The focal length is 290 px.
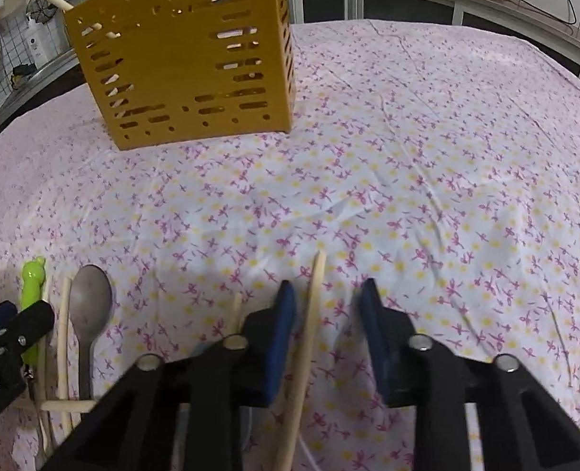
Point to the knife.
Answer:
(32, 288)

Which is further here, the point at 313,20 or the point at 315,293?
the point at 313,20

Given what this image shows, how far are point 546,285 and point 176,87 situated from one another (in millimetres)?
254

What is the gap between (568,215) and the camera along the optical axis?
0.411 feet

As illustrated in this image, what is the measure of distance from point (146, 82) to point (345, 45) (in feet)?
0.743

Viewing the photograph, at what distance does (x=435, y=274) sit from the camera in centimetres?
12.4

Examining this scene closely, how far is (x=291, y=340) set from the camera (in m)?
0.119

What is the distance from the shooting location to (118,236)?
0.528 feet

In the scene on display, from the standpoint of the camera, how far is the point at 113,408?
5.5 cm

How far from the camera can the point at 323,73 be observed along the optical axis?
0.796 ft

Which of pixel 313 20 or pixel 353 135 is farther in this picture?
pixel 313 20

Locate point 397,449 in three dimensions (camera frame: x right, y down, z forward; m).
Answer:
(0.038, 0.085, 0.086)

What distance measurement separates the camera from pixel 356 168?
16.8cm

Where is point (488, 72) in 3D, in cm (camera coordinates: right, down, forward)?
(21.7, -18.0, 23.2)

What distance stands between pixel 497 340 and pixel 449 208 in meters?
0.076

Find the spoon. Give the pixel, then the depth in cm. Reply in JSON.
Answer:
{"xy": [89, 304], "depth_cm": 13.0}

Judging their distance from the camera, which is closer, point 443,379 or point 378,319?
point 443,379

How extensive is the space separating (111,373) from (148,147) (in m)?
0.167

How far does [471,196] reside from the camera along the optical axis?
0.475ft
